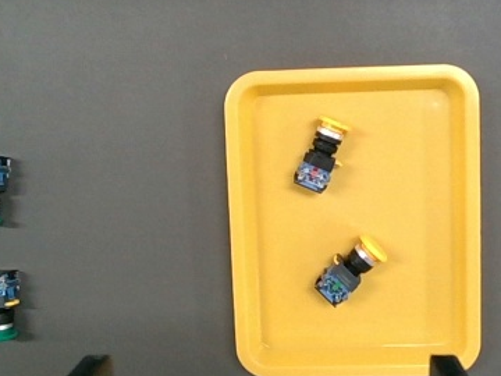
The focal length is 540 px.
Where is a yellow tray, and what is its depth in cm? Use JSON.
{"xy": [405, 188], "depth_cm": 59.3}
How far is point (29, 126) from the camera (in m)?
0.612
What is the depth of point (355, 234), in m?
0.600
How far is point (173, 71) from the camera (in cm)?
59.7
